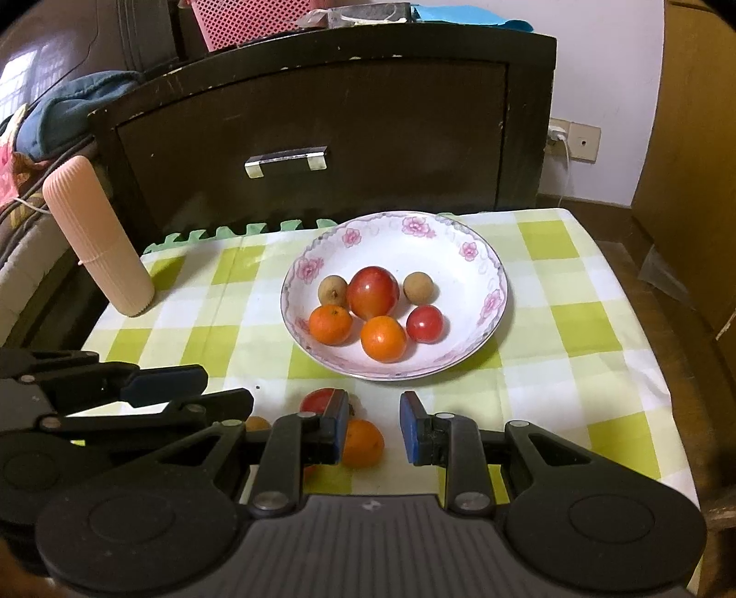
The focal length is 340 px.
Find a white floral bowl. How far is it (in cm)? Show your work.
Location: (502, 285)
Edge pixels: (281, 313), (507, 280)
Apparent size = √((507 − 281)² + (313 − 280)²) = 228 px
Physical size ≈ 18.2 cm
Distance = focal length × physical size / apparent size = 340 × 18.2 / 228 = 27.1 cm
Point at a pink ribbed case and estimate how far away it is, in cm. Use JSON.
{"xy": [97, 239], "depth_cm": 24.7}
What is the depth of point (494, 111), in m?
0.276
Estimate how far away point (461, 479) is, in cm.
6.6
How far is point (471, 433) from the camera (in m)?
0.087
